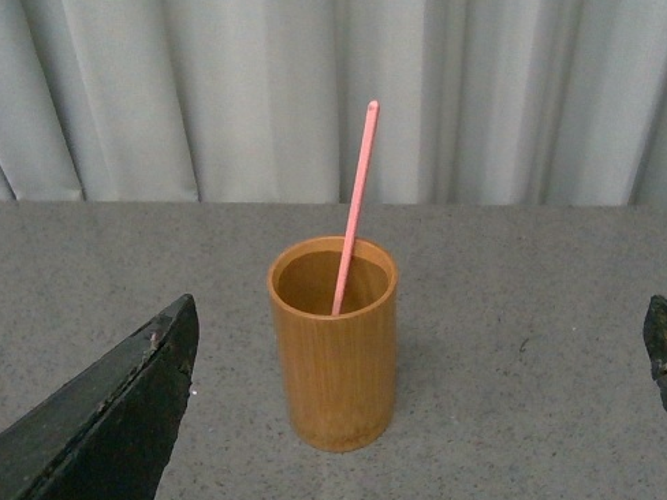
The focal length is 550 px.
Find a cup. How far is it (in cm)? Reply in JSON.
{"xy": [336, 358], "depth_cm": 32.8}
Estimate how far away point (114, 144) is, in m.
0.613
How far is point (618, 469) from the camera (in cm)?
36.7
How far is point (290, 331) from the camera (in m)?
0.325
